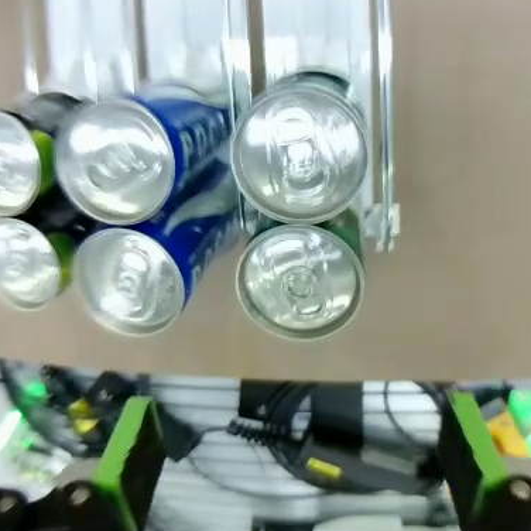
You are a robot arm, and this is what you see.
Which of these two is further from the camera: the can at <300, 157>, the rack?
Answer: rack
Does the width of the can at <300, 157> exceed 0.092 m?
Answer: No
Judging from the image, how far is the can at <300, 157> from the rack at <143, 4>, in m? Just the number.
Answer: 0.193
